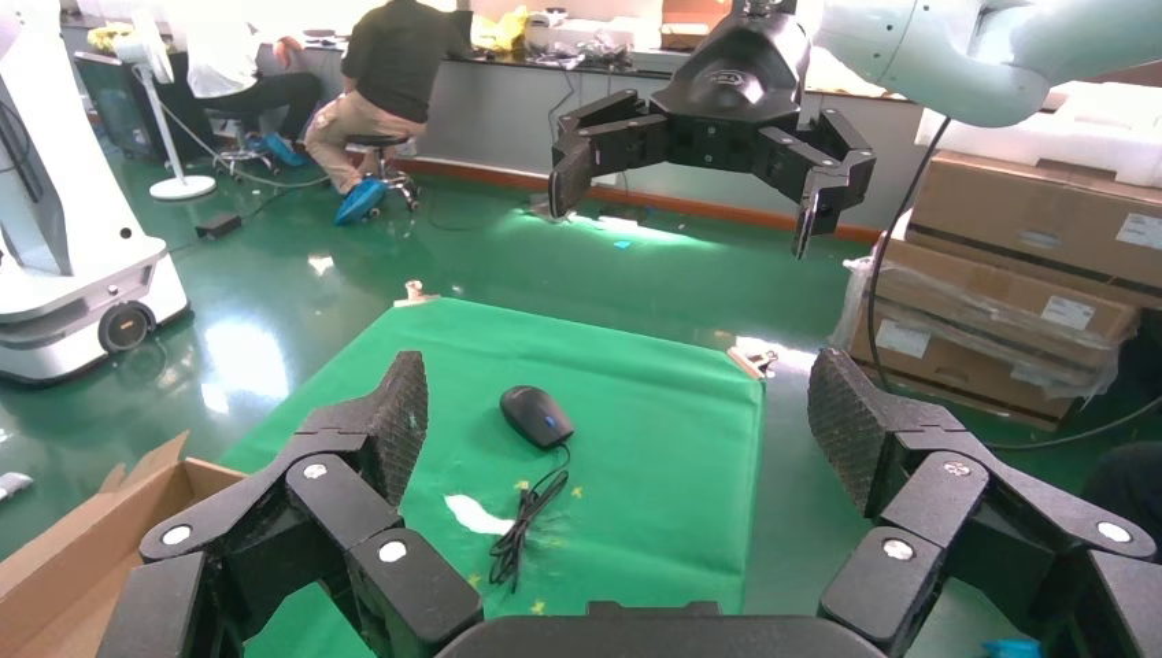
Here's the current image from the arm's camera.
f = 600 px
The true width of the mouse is 0.059 m.
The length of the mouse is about 0.094 m.
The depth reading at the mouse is 0.701 m.
